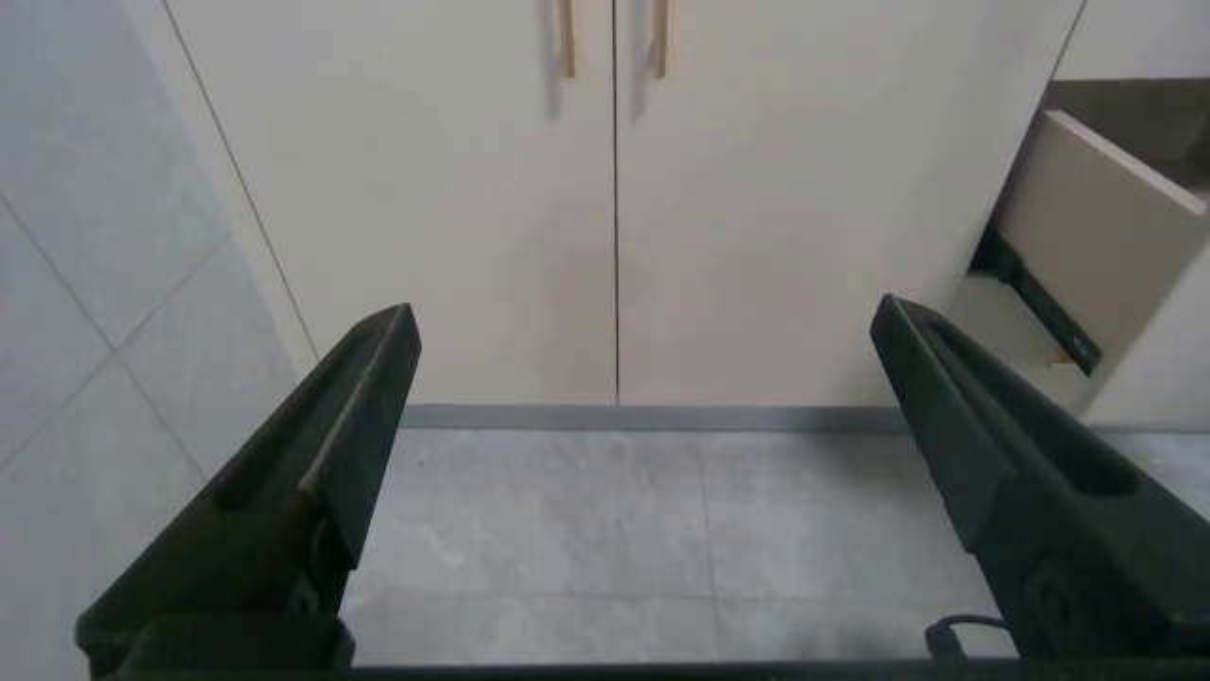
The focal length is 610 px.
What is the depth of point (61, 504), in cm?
46.9
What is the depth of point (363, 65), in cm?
57.3
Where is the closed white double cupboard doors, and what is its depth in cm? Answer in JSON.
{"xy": [605, 190], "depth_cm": 66.1}
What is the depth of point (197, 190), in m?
0.63
